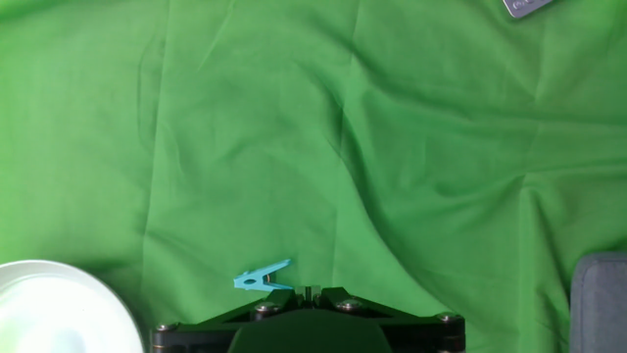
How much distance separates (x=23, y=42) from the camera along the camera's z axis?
0.424 metres

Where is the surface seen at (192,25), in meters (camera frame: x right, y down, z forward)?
(-0.119, -0.141, 0.426)

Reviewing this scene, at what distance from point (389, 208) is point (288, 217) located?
0.098 meters

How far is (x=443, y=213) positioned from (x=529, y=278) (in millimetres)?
102

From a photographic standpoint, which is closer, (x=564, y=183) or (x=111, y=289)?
(x=111, y=289)

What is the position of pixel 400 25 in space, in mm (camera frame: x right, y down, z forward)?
(81, -142, 429)

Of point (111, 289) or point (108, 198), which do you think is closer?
point (111, 289)

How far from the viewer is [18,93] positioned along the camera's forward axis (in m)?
0.423

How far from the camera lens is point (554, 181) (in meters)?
0.427

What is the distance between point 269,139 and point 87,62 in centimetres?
18.8

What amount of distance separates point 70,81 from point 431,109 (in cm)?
34.6

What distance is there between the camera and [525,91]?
0.429m

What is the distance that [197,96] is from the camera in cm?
42.5

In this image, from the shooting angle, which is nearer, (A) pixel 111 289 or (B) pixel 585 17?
(A) pixel 111 289

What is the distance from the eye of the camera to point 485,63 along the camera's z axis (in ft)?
1.410

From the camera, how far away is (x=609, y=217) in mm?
428

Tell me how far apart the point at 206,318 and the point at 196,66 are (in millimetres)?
240

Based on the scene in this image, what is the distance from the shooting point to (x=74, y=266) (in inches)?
16.57

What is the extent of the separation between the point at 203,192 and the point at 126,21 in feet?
0.588

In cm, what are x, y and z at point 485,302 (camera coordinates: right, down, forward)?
(16.2, 12.4, 42.6)

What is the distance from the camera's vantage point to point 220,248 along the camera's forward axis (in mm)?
424
